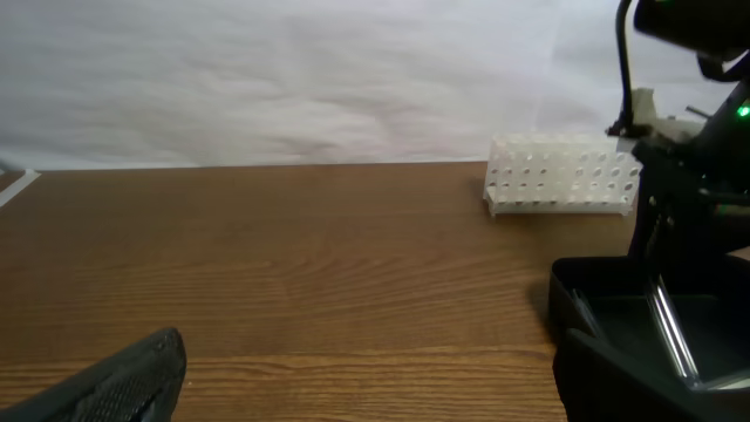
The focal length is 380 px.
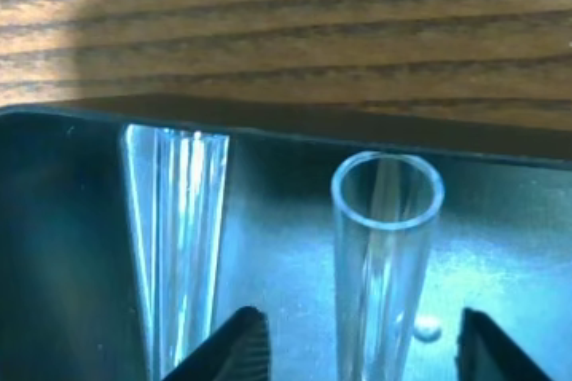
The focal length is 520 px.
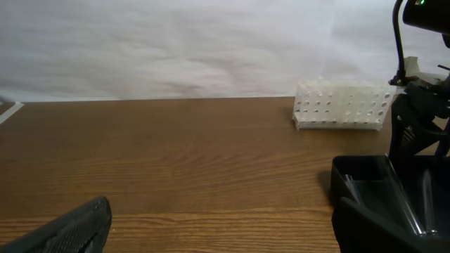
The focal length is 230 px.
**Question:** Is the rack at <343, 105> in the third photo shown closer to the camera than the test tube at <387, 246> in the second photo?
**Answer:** No.

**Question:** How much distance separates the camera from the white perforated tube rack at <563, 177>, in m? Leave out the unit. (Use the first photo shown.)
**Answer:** 0.462

